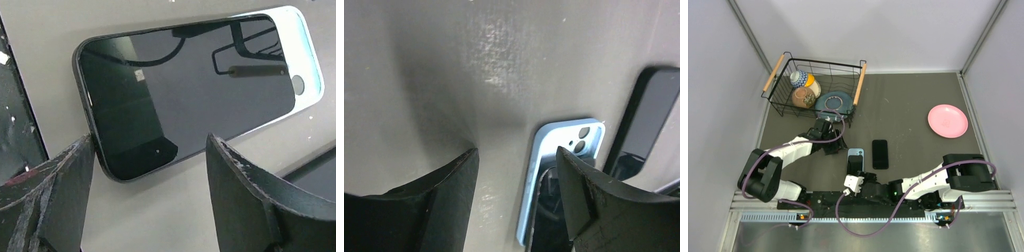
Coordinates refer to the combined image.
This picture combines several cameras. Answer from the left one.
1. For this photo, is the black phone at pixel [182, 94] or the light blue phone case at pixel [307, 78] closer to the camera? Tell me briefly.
The black phone.
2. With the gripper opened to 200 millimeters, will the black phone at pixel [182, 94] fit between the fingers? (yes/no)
yes
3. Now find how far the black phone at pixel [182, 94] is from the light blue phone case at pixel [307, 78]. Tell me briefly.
The distance is about 118 millimeters.
